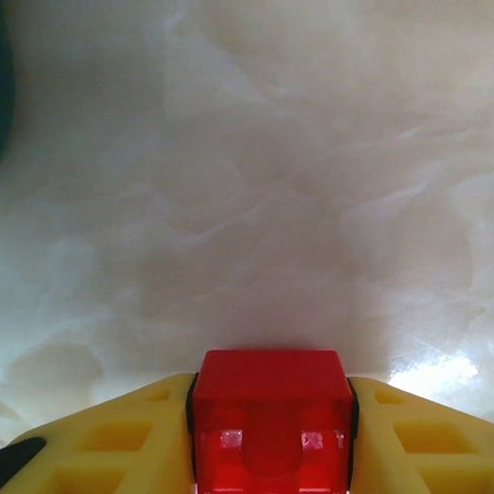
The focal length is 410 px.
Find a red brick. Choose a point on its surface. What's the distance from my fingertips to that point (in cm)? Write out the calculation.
Where the fingertips would meet: at (273, 398), depth ≈ 9.4 cm
Red brick: at (272, 413), depth ≈ 7.9 cm
Ahead = object depth - fingertip depth = 7.9 - 9.4 = -1.5 cm
Right of the fingertips ≈ 0.0 cm
Down from the fingertips ≈ -0.2 cm
Distance = sqrt(ahead^2 + right^2 + down^2) = sqrt((-1.5)^2 + 0.0^2 + (-0.2)^2) = 1.5 cm
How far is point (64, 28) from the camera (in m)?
0.087
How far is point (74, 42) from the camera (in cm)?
8.7
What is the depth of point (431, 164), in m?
0.092
